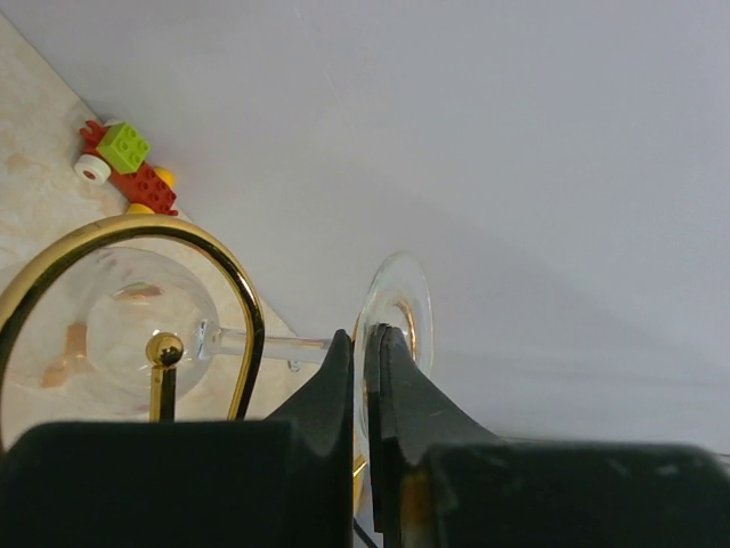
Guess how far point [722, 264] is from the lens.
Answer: 47.2 centimetres
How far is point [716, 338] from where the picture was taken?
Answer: 57.5 centimetres
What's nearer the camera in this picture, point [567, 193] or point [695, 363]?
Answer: Point [567, 193]
